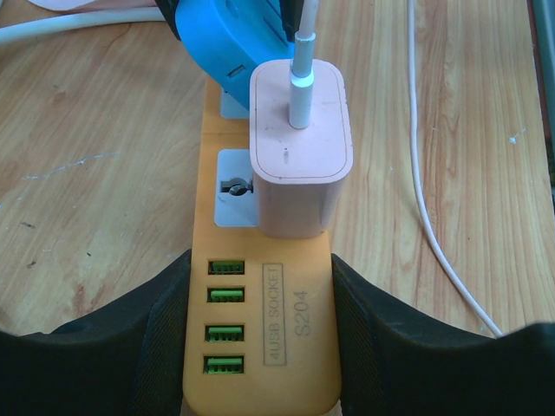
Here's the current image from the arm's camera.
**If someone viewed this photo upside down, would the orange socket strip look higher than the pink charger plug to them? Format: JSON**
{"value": "yes"}

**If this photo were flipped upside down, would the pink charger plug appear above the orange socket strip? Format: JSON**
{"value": "no"}

